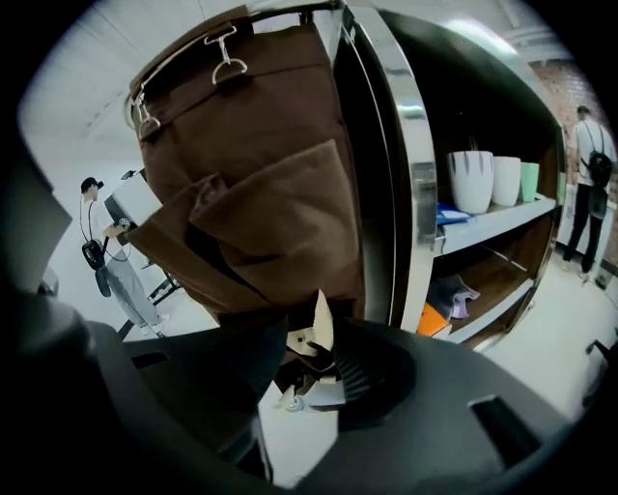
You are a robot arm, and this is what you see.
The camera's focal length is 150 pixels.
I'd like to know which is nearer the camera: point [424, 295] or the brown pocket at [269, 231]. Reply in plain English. Between point [424, 295] and the brown pocket at [269, 231], the one that comes first in depth is the brown pocket at [269, 231].
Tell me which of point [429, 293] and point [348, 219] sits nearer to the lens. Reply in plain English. Measured from the camera, the closer of point [429, 293] and point [348, 219] is point [348, 219].
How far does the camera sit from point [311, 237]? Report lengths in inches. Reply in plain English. In camera coordinates, point [311, 237] has a depth of 3.4 in.
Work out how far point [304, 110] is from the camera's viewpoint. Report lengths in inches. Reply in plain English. By my estimate, point [304, 110] is 3.6 in from the camera.
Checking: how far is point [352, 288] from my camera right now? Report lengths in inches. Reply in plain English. By my estimate, point [352, 288] is 6.3 in from the camera.
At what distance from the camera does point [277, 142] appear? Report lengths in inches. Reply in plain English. The camera is separated from point [277, 142] by 4.0 in.
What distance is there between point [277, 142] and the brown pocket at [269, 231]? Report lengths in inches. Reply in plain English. The Euclidean distance from point [277, 142] to the brown pocket at [269, 231] measures 3.2 in.
